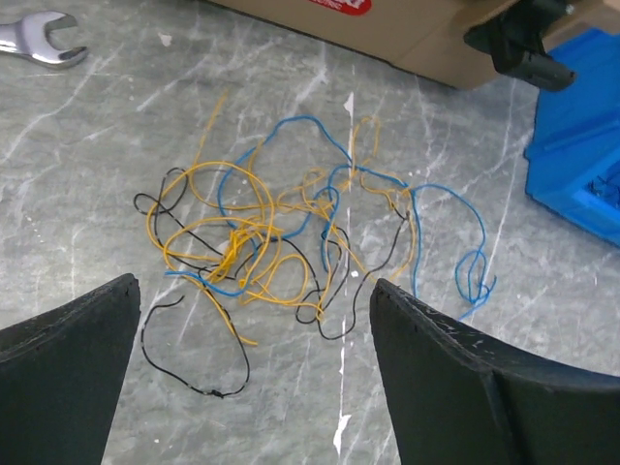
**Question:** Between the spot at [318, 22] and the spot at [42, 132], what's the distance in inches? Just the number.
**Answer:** 9.7

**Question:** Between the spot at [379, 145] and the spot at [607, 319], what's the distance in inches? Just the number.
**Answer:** 14.0

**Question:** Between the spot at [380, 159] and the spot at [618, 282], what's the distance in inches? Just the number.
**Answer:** 14.1

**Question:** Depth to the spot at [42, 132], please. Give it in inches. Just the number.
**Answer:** 11.4

